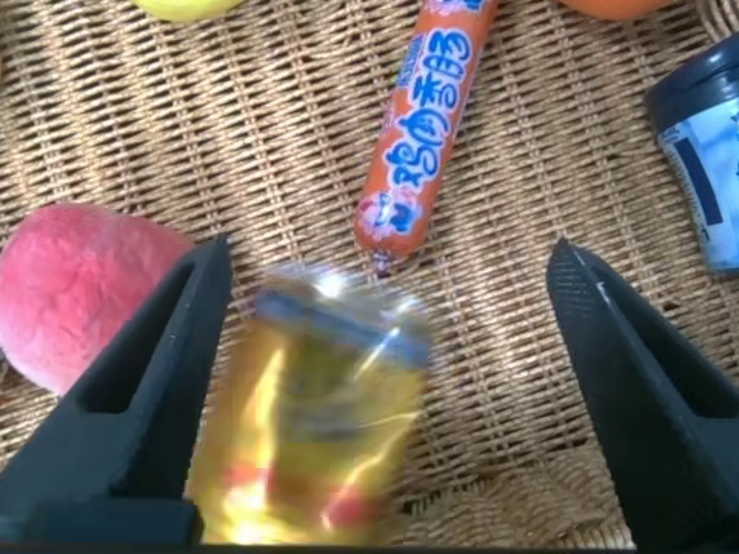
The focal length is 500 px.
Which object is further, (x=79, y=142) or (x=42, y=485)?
(x=79, y=142)

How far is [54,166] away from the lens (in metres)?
0.212

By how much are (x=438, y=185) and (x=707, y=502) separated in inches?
5.67

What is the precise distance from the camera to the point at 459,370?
0.215 meters

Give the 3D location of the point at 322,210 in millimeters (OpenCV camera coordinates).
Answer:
(-21, -29, 217)

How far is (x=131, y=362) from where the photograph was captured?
8.7cm

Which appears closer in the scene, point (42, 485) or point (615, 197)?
point (42, 485)

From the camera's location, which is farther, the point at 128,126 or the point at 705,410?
the point at 128,126

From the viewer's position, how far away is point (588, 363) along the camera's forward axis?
10.8 centimetres

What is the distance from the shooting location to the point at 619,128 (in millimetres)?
227

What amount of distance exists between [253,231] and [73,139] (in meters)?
0.089

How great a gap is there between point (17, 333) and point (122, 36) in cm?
14.2

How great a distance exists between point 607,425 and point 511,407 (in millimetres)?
119

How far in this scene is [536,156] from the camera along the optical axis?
0.731ft

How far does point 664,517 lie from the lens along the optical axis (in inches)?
3.16

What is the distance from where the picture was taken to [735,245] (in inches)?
7.48

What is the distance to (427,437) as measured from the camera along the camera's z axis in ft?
0.695

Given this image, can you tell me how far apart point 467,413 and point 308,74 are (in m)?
0.163

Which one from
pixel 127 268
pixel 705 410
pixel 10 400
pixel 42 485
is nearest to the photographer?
pixel 42 485

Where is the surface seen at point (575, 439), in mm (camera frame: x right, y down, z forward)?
(87, 69, 214)

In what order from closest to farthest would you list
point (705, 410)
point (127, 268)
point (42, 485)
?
point (42, 485) → point (705, 410) → point (127, 268)

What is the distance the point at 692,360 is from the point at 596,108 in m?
0.168

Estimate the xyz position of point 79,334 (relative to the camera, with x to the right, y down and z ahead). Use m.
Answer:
(-0.089, 0.018, 0.150)
